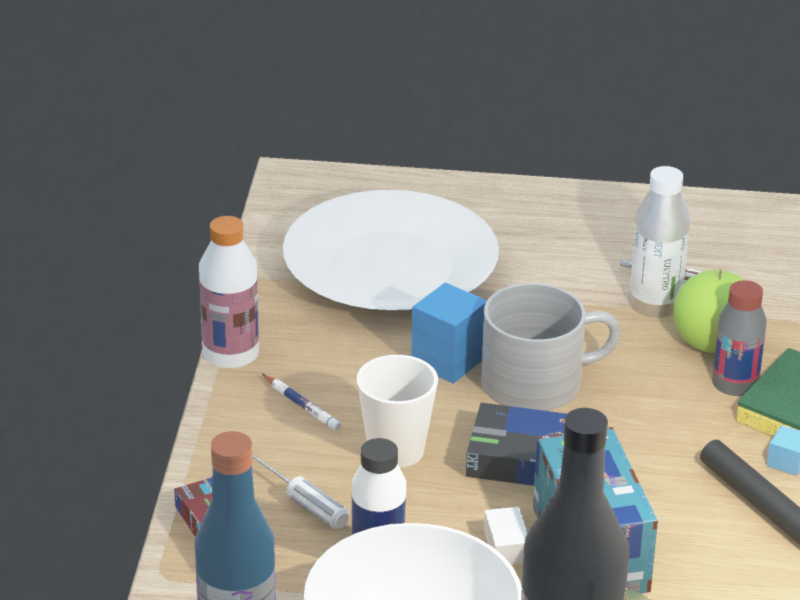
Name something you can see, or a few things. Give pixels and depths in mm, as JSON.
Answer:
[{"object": "plate", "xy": [389, 248], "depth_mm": 2363}, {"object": "pen", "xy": [304, 403], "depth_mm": 2149}]

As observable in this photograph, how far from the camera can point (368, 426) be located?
81.58 inches

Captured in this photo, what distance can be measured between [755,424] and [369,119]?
1.725m

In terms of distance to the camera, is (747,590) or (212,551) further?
(747,590)

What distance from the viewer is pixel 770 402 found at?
213.3cm

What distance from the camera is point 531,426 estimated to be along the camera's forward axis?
2.094m

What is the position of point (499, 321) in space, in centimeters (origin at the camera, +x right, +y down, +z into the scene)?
(9.1, 2.0, 219.3)

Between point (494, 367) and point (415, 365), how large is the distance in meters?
0.094

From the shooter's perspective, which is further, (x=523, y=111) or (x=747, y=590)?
(x=523, y=111)

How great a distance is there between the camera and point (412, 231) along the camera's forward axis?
238.7 centimetres

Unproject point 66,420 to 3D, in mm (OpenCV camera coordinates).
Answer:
(-437, 158, 3133)

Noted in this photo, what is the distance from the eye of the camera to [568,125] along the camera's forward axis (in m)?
3.768

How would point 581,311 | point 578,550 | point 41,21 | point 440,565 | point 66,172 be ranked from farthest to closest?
1. point 41,21
2. point 66,172
3. point 581,311
4. point 440,565
5. point 578,550

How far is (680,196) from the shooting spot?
2.224 meters

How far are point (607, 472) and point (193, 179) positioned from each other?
1.756 m

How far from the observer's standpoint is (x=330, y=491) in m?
2.061

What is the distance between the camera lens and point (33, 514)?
9.768 ft

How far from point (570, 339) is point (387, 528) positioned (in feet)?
0.966
